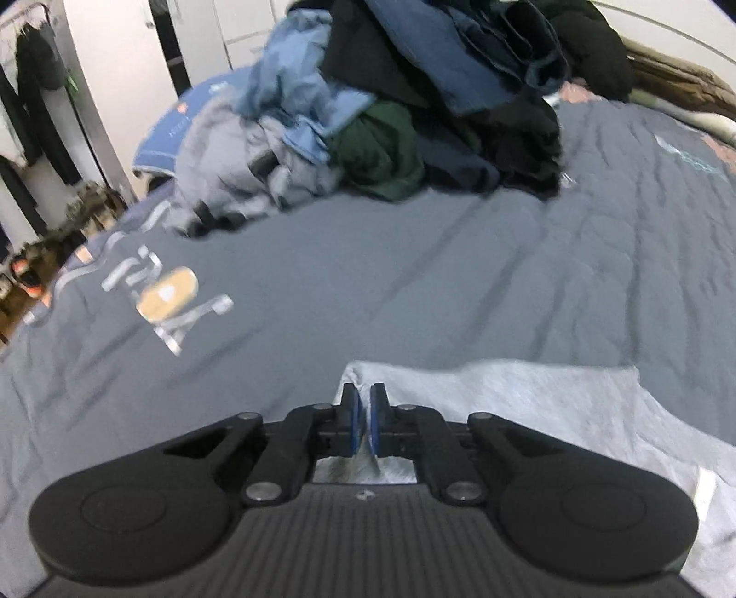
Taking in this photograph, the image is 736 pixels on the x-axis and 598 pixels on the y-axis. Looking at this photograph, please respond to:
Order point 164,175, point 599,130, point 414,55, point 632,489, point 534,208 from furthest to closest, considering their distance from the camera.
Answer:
1. point 164,175
2. point 599,130
3. point 534,208
4. point 414,55
5. point 632,489

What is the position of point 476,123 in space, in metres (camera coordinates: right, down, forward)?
(0.108, -0.181, 0.285)

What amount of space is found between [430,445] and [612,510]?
0.045 m

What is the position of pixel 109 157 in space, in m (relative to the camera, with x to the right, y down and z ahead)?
(-1.236, -0.745, 1.193)

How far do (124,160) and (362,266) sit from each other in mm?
1578

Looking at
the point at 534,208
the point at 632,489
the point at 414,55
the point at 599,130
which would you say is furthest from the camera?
the point at 599,130

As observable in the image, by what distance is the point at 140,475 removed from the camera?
54 mm

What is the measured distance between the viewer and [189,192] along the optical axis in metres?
0.356

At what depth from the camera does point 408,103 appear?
0.942 feet

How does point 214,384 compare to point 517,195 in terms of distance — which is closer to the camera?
point 214,384

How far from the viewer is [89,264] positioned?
0.346 meters

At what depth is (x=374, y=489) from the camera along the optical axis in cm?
6.1

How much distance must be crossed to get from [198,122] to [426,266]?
14.56 inches

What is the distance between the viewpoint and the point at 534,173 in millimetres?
313

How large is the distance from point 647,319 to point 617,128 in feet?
1.547

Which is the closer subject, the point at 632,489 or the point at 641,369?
the point at 632,489

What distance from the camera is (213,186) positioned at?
34.1 cm

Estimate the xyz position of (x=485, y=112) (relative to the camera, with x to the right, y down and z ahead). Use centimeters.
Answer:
(11.6, -18.9, 27.4)

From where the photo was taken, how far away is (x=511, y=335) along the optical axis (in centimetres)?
20.8

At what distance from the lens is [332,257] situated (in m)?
0.282

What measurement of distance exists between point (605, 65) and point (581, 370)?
88.0 cm

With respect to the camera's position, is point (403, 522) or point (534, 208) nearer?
point (403, 522)

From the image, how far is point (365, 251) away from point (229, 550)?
0.257m
